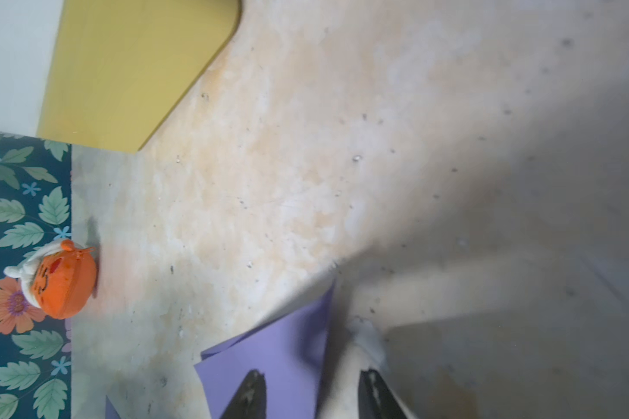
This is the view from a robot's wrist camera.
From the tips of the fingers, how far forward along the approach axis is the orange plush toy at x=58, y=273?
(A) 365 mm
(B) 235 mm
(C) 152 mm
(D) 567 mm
B
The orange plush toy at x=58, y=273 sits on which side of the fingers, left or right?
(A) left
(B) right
A
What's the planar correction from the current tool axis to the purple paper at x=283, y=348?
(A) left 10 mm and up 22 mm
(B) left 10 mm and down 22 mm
B
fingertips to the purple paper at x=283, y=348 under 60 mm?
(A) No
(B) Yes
B
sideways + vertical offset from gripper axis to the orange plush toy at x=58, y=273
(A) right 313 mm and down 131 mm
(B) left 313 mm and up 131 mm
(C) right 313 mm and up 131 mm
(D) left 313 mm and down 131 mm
D
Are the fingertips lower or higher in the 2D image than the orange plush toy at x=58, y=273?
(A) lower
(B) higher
A
